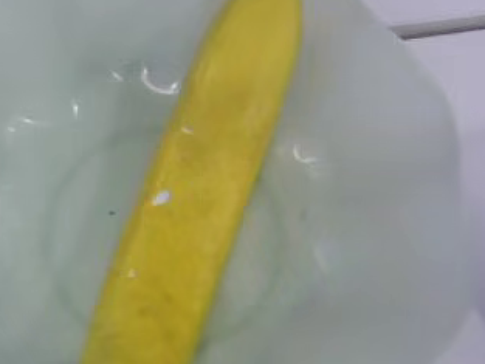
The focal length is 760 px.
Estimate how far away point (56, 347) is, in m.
0.281
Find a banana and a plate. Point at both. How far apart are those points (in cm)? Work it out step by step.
Banana: at (168, 264), depth ≈ 25.0 cm
Plate: at (13, 72), depth ≈ 26.9 cm
Difference in the image plane ≈ 8.9 cm
Depth difference = 26.9 - 25.0 = 1.9 cm
Straight-line distance = √(difference in the image plane² + depth difference²) = √(8.9² + 1.9²) = 9.1 cm
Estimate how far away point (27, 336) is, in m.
0.279
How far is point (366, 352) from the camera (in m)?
0.296
